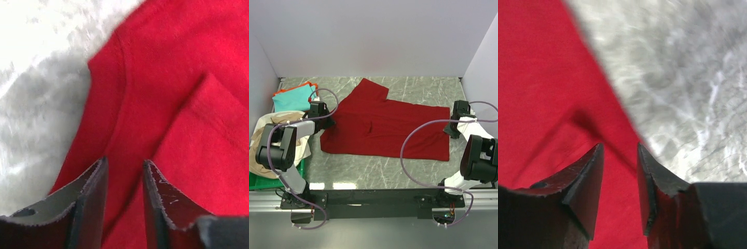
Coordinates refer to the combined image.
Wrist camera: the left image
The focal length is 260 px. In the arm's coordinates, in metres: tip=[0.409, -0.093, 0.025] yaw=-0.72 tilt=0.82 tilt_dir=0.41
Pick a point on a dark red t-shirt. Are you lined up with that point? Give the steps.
Dark red t-shirt: pixel (244, 71)
Where the gripper would land if lowered vertically: (118, 160)
Offset right in the picture ≈ 0.091 m
Offset up in the picture ≈ 0.056 m
Picture right, in the arm's axes = (cos(yaw), sin(yaw)) = (cos(-0.72), sin(-0.72)) = (0.752, -0.659)
Picture up, in the arm's axes = (-sin(yaw), cos(yaw)) = (0.659, 0.752)
Move = offset right × picture right + offset up × picture up = 0.091 × (0.752, -0.659) + 0.056 × (0.659, 0.752) = (0.105, -0.018) m
Goal = tip + move = (0.409, -0.093) + (0.105, -0.018) = (0.514, -0.111) m
Distance to move = √(0.105² + (-0.018)²) = 0.107 m
Lined up (within 0.02 m)? 0.107 ≥ 0.02, so no
